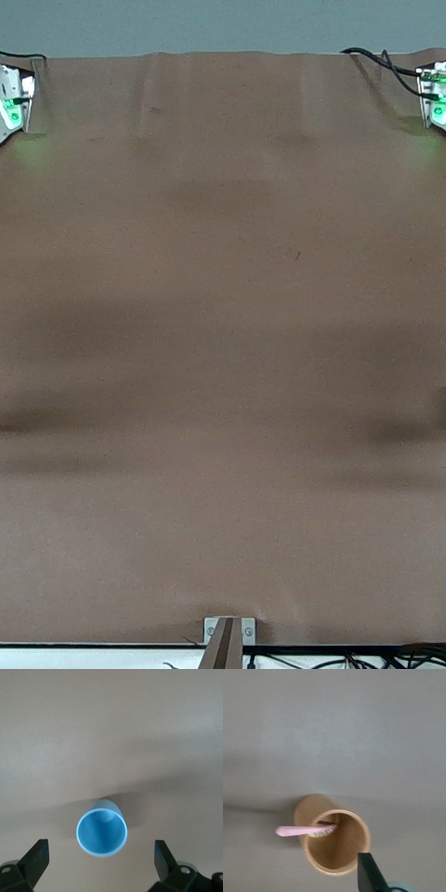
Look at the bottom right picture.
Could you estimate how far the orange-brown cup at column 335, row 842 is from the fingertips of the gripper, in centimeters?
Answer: Approximately 23.8 cm.
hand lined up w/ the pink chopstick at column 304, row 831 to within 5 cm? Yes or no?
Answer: Yes.
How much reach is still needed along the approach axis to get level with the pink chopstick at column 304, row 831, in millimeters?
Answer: Approximately 116 mm.
